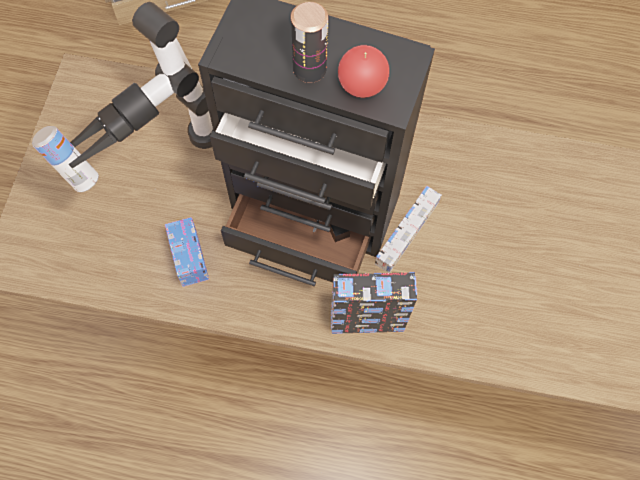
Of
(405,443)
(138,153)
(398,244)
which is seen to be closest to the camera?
(398,244)

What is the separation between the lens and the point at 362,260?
5.365 feet

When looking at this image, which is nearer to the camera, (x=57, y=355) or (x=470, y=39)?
(x=57, y=355)

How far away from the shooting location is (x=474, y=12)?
2966 mm

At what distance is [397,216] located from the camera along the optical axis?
5.590 feet

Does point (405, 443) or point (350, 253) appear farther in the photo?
point (405, 443)

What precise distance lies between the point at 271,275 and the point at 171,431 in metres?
0.931

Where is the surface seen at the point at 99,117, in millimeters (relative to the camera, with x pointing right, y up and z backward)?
(-417, 232, -1431)

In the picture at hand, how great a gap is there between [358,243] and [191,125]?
47.8 centimetres

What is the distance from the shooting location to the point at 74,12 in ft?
9.668

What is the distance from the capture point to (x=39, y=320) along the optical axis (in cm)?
246.9

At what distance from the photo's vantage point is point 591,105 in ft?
9.207

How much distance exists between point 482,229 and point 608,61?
1545mm

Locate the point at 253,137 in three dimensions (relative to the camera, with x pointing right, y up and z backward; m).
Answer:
(-0.122, 0.189, -1.393)

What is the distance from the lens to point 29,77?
2.830m

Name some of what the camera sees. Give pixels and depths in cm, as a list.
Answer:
- can [63,157]: 138.9 cm

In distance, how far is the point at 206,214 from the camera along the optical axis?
170.1cm

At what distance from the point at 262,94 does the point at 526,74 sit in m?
1.907
